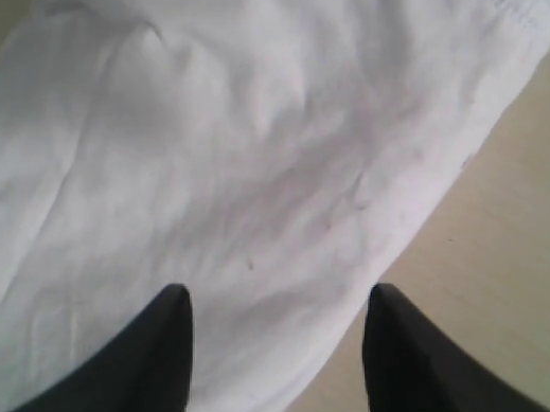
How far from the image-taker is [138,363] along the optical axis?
0.289 feet

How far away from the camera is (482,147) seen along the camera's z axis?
0.210m

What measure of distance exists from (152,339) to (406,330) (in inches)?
1.80

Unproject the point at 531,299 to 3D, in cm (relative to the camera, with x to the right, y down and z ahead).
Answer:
(9.7, 3.5, 19.9)

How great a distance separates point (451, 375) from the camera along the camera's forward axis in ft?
0.269

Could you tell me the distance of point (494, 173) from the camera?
20.8cm

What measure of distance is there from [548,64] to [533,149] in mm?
34

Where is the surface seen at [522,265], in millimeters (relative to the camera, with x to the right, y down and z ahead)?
(95, 23, 201)

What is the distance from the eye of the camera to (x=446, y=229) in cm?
21.2

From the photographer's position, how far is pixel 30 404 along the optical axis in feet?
0.240

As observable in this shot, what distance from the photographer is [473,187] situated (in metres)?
0.210

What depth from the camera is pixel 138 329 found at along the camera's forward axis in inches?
3.71

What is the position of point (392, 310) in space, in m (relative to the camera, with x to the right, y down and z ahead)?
(0.023, 0.021, 0.104)

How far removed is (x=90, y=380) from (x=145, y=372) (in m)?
0.015

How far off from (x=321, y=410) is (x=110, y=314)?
9.8cm

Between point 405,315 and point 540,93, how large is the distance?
0.474 feet

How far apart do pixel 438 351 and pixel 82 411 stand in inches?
2.20

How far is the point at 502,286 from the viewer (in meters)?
0.203
